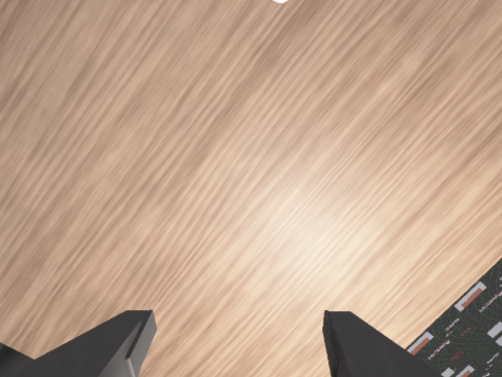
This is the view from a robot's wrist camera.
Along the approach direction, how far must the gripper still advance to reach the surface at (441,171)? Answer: Roughly 0.266 meters
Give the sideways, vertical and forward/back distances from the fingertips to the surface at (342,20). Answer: 0.076 meters to the right, 0.103 meters up, 0.280 meters forward
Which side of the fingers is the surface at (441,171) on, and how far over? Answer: 0.200 meters to the right
